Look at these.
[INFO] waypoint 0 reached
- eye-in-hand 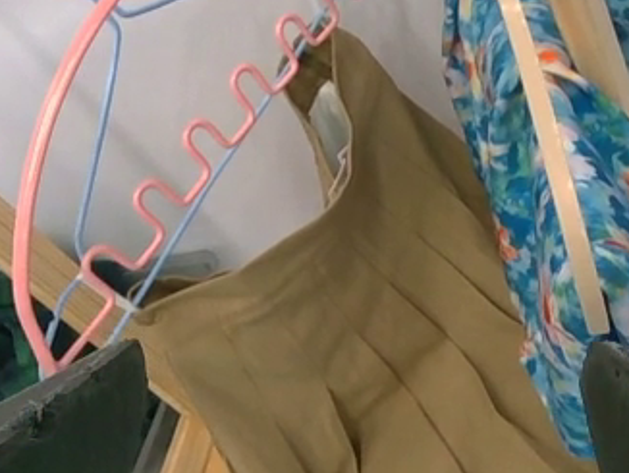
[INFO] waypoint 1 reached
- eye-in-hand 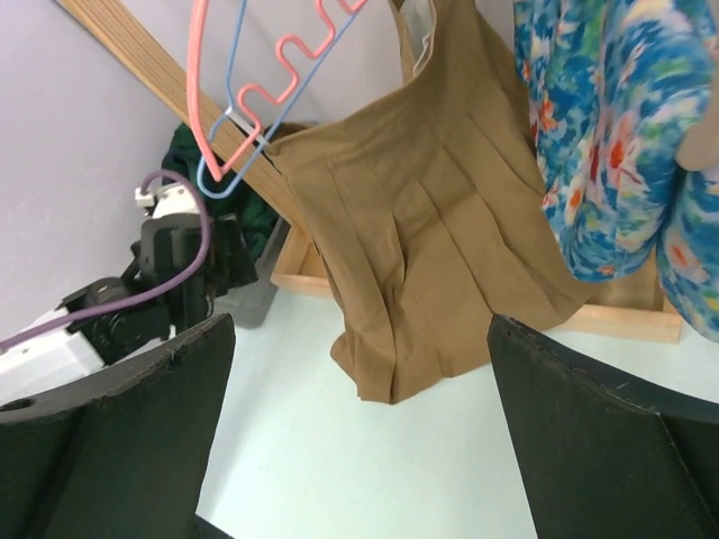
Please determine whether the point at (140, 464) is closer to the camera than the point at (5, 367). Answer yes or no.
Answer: yes
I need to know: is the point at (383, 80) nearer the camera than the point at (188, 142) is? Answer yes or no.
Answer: yes
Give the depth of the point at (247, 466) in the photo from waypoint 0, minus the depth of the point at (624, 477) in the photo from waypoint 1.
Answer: 474 mm
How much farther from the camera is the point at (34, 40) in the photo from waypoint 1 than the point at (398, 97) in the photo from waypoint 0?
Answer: 122 mm
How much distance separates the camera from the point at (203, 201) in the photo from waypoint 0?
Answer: about 898 mm
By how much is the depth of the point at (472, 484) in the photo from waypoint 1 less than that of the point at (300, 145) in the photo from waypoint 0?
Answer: 290 mm
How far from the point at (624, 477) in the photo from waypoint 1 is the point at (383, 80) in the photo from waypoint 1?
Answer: about 708 mm
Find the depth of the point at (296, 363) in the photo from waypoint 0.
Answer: about 546 mm
